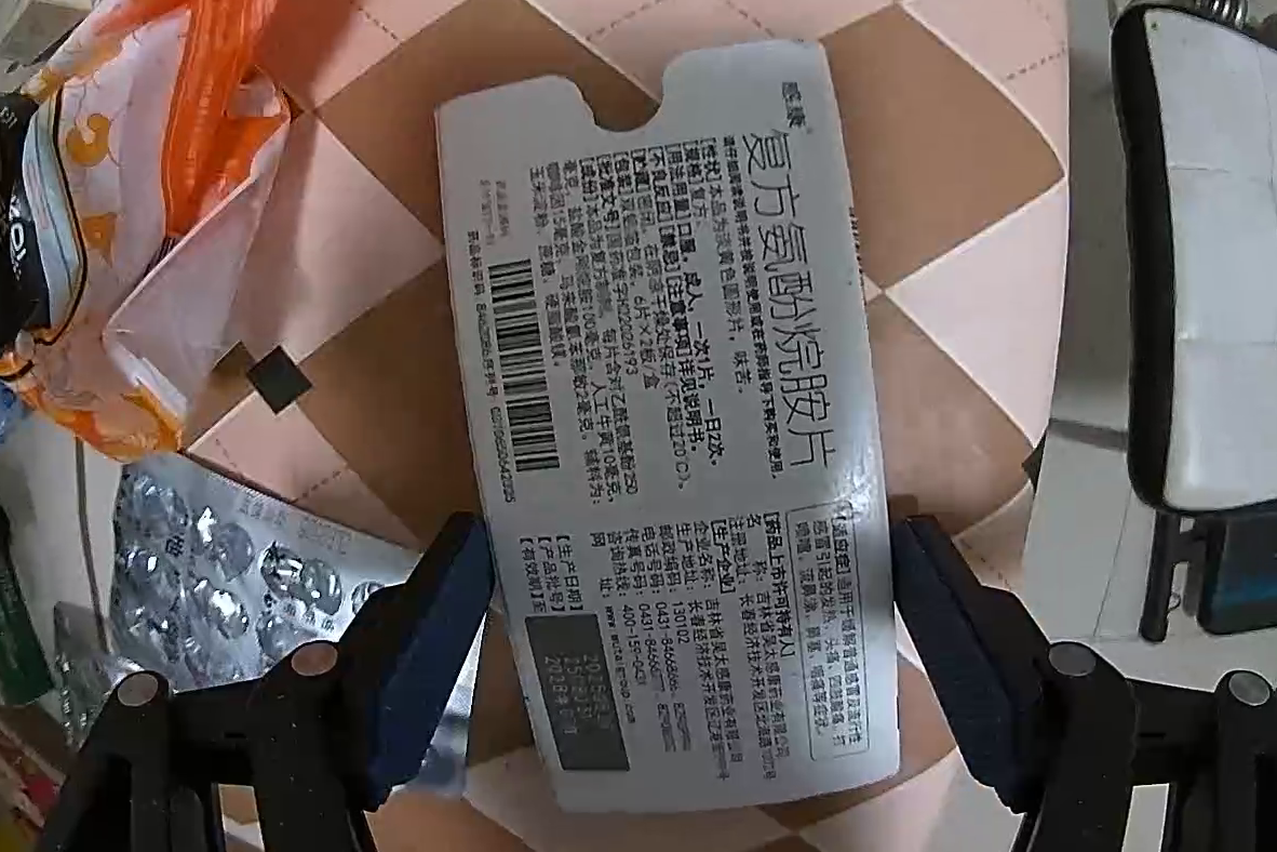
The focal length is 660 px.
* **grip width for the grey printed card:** 6.5 centimeters.
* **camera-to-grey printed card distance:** 10.2 centimeters.
